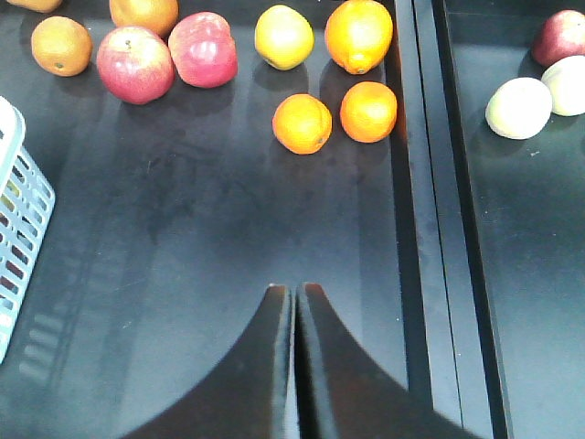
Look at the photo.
**Question:** What's the camera depth reading for the point at (x=138, y=133) in centimeters? Answer in a sentence.
**Answer:** In camera coordinates, the point at (x=138, y=133) has a depth of 60.6 centimeters.

**Question:** What's the camera depth reading for the point at (x=393, y=273) in centimeters? Answer in a sentence.
**Answer:** In camera coordinates, the point at (x=393, y=273) has a depth of 53.0 centimeters.

**Question:** What's the camera depth reading for the point at (x=198, y=149) in centimeters? Answer in a sentence.
**Answer:** In camera coordinates, the point at (x=198, y=149) has a depth of 59.8 centimeters.

**Question:** What's the camera depth reading for the point at (x=308, y=347) in centimeters? Answer in a sentence.
**Answer:** In camera coordinates, the point at (x=308, y=347) has a depth of 8.8 centimeters.

